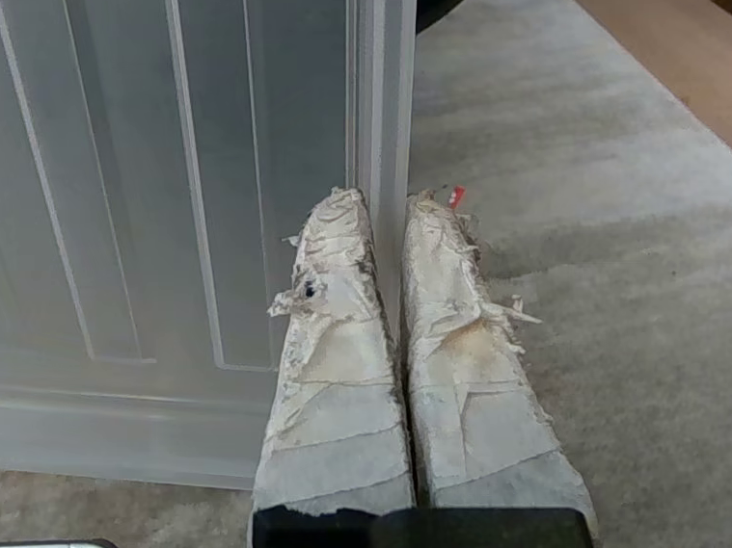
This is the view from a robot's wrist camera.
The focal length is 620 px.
Measured in 3D, the distance from the spot at column 705, row 355 to the spot at column 663, row 358 is 57 mm.
The distance from the camera to the spot at column 663, row 358 comes out to 856 mm.
Of the pair the spot at column 180, row 516 and the spot at column 635, row 253, the one farther out is the spot at column 635, row 253.
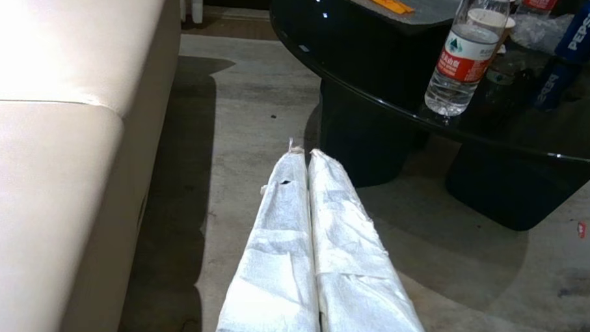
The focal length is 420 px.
Measured in 3D, the distance from the spot at column 81, row 70 to the spot at column 172, row 159 is 515 mm.
The distance from the camera to the spot at column 451, row 250 comes out to 1029 mm.
Of the pair the spot at column 95, row 231 and the rug at column 252, row 107, the one farther out is the rug at column 252, row 107.
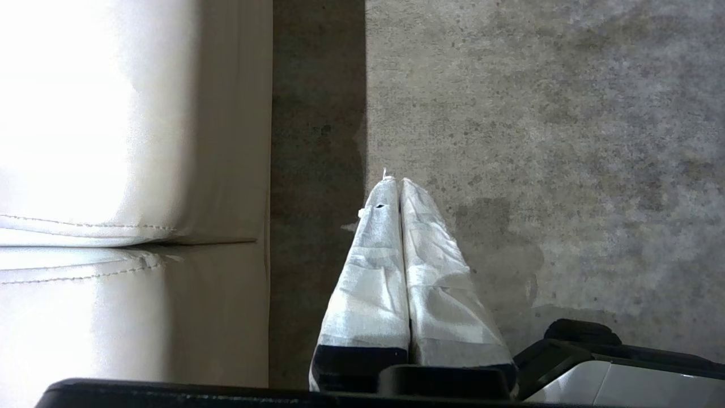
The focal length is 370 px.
Measured in 3D, the distance from the spot at column 239, row 197 to the pale sofa at column 112, row 169 is 134 mm.
The distance from the camera to the pale sofa at column 112, row 169 comes out to 196 mm.
Of the pair the spot at column 239, row 197 and the spot at column 613, row 207, the one farther out is the spot at column 613, row 207.
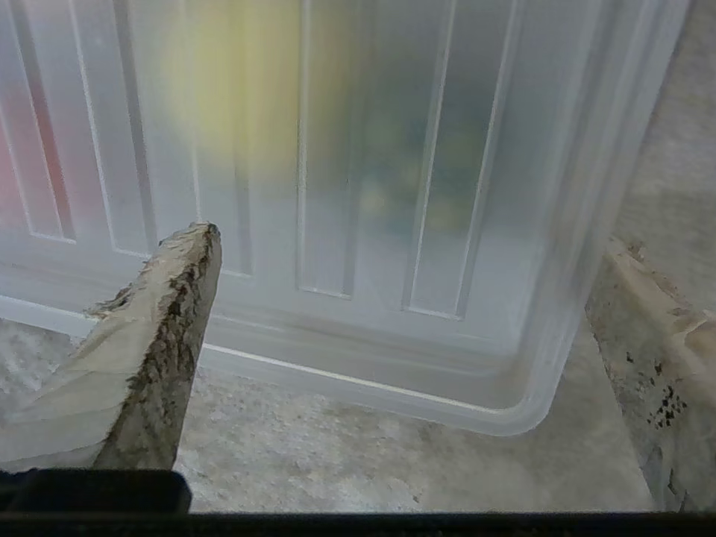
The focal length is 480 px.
Measured in 3D, the distance from the spot at column 291, row 112 to the spot at column 195, row 135 is 43 mm.
The distance from the camera to the spot at column 46, row 344 comes out to 292 mm.
Of the pair the spot at column 585, row 419 and the spot at column 222, row 195, the one farther out is the spot at column 585, row 419.
